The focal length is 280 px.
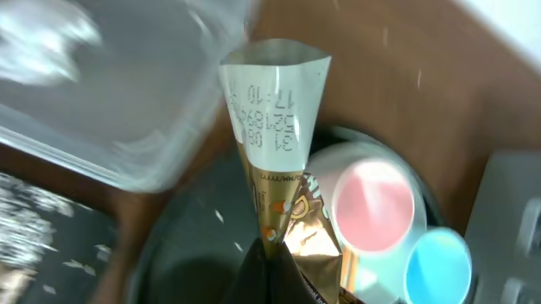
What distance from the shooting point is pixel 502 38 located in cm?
41.9

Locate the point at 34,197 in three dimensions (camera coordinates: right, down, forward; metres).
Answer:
(-0.195, 0.037, 0.230)

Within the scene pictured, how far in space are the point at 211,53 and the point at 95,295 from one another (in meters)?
0.244

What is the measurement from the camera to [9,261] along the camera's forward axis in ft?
0.729

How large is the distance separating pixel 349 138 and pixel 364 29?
145 mm

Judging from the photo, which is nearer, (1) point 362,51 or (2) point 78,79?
(2) point 78,79

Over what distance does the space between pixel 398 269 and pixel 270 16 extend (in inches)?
11.11

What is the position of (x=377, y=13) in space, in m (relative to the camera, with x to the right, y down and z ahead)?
(0.134, -0.175, 0.350)

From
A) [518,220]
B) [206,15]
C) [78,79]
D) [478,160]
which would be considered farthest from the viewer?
[478,160]

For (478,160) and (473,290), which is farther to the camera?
(478,160)

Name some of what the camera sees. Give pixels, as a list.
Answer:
- crinkled brown-gold wrapper [276, 160]

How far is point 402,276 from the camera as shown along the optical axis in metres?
0.238

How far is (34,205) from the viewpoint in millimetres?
229

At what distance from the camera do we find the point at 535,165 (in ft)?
1.123

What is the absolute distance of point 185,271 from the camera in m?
0.262

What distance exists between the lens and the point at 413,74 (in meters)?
0.363

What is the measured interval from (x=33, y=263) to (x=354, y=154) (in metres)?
0.288

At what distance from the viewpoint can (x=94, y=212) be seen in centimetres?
24.2
